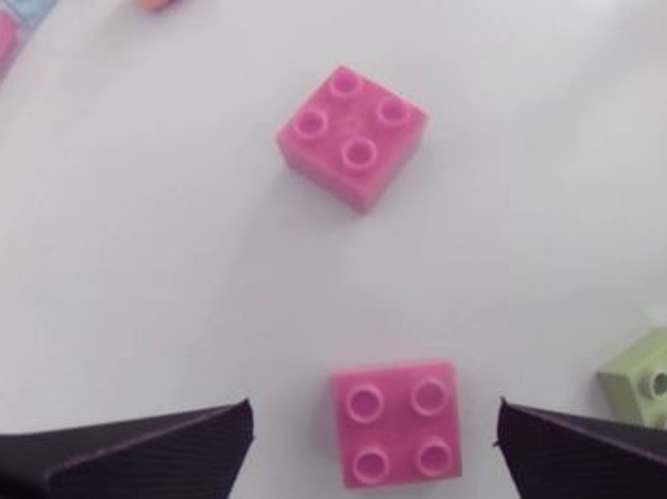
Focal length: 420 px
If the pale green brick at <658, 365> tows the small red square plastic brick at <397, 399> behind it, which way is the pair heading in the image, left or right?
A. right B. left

A

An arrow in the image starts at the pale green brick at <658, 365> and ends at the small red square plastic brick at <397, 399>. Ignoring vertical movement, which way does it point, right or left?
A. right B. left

B

